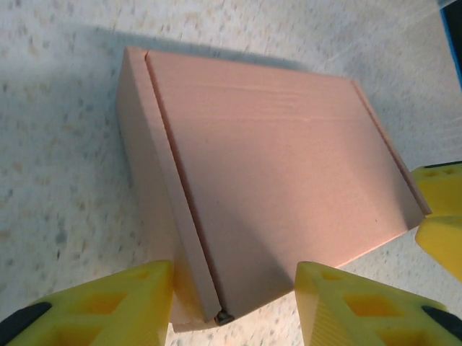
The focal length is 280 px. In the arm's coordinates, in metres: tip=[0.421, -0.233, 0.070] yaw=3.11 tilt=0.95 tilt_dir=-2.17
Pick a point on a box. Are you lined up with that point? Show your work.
Box: pixel (267, 169)
Spot straight below the gripper: (234, 275)
Offset right in the image ≈ 0.018 m
Offset up in the image ≈ 0.041 m
Image right, in the arm's axes = (cos(yaw), sin(yaw)) = (cos(3.11), sin(3.11)) = (-1.000, 0.032)
Image up, in the arm's axes = (-sin(yaw), cos(yaw)) = (-0.032, -1.000)
Move = offset right × image right + offset up × image up = 0.018 × (-1.000, 0.032) + 0.041 × (-0.032, -1.000) = (-0.019, -0.040) m
Goal = tip + move = (0.421, -0.233) + (-0.019, -0.040) = (0.402, -0.273) m
Distance to move = √((-0.019)² + (-0.040)²) = 0.044 m
Lined up (within 0.02 m)? 0.044 ≥ 0.02, so no
